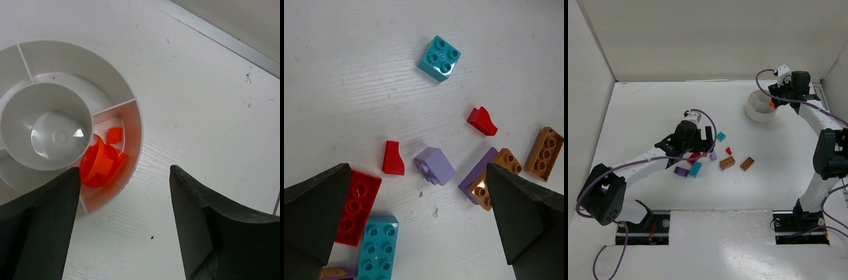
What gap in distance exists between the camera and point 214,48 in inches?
13.07

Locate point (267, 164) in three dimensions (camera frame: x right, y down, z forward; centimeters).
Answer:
(18.9, 3.7, 34.3)

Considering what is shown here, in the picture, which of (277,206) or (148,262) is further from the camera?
(277,206)

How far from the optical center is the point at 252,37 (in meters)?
0.352

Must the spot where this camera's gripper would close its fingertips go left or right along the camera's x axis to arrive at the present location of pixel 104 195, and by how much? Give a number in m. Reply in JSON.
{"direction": "left", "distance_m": 0.021}

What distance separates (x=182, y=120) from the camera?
1.022 feet

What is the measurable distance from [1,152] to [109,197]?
0.095 metres

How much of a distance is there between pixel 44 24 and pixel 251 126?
0.310 metres

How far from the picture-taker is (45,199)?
90mm

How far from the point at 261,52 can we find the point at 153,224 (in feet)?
1.005

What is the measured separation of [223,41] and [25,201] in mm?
347

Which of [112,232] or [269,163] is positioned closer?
[112,232]

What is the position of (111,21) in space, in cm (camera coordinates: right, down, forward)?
(-3.7, -15.3, 29.6)

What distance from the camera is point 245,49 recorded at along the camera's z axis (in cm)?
35.0

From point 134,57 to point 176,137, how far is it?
0.118 meters

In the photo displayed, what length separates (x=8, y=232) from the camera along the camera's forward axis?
0.205 ft

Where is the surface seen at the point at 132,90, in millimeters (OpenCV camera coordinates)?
(-7, -42, 197)

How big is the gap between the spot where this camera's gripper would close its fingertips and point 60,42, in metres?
0.120

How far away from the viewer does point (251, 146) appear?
1.106 feet

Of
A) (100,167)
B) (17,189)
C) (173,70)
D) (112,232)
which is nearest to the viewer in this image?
(100,167)

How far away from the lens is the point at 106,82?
21.5 centimetres

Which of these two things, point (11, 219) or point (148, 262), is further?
point (148, 262)

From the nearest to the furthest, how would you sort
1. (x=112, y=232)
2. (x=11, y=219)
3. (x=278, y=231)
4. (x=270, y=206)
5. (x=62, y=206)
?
1. (x=278, y=231)
2. (x=11, y=219)
3. (x=62, y=206)
4. (x=112, y=232)
5. (x=270, y=206)

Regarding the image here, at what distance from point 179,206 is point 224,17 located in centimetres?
32.4

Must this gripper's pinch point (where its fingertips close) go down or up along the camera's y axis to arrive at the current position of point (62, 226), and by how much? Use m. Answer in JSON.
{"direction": "down", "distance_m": 0.021}

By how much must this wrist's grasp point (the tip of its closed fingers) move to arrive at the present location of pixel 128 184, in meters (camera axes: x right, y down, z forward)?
(-0.005, 0.035, 0.138)

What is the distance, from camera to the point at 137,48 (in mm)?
302
